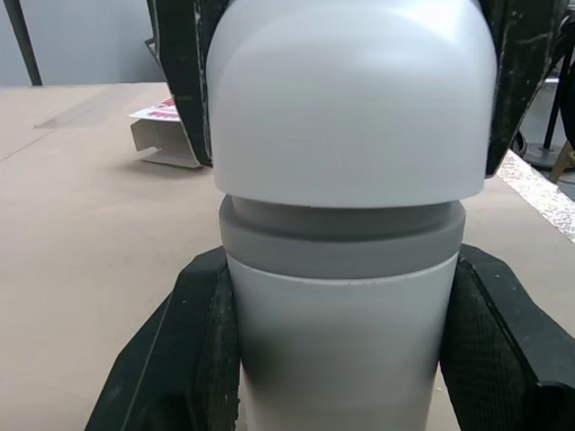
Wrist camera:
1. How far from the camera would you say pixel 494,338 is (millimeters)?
61
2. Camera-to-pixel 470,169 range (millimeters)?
60
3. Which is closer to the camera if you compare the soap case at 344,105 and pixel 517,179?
soap case at 344,105
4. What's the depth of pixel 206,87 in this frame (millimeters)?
70
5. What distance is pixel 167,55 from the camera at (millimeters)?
68
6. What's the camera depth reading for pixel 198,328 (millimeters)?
63
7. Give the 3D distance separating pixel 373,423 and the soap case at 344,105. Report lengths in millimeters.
54
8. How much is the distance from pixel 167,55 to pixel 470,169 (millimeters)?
48
